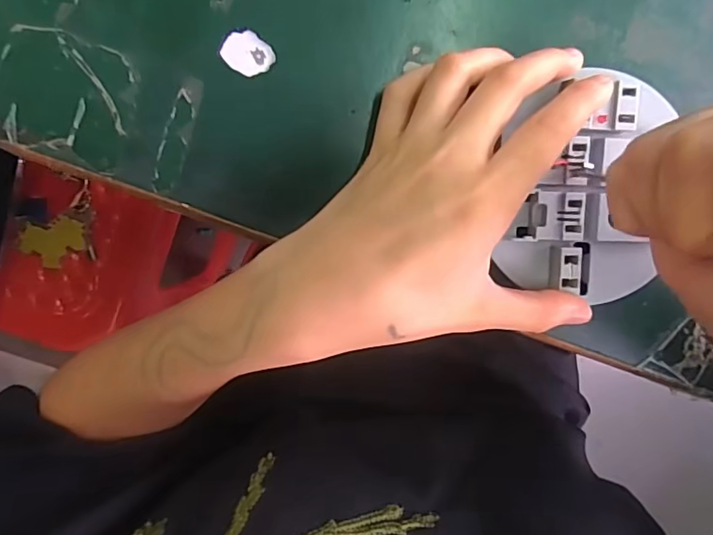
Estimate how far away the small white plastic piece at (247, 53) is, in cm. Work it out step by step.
Edges: (226, 36), (267, 72)
Physical size ≈ 2.3 cm
Size in the image = √((267 - 226)² + (72 - 36)²) = 55 px
Focal length ≈ 520 px
Depth = focal length × physical size / size in the image = 520 × 2.3 / 55 = 21.7 cm
